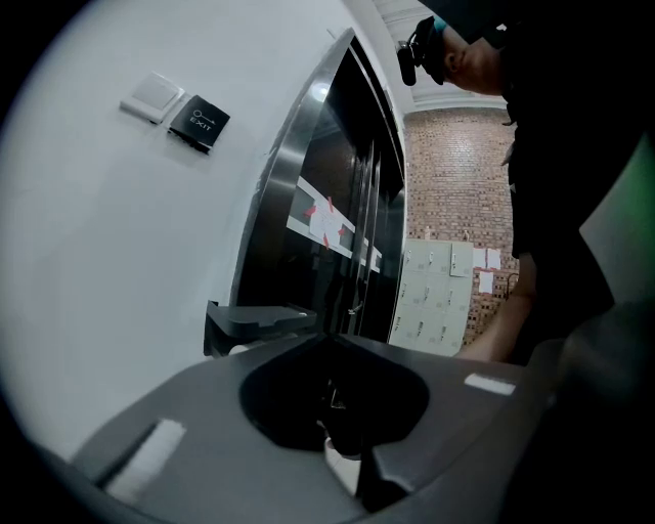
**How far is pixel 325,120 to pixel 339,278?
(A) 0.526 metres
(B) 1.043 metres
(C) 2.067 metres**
B

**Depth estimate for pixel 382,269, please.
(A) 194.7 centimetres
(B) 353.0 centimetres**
A

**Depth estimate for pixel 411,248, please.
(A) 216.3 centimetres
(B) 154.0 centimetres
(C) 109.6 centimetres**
A

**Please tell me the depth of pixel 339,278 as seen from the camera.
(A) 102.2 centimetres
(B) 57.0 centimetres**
A

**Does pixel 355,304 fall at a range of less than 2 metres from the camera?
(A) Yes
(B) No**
A

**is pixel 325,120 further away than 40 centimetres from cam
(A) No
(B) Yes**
B

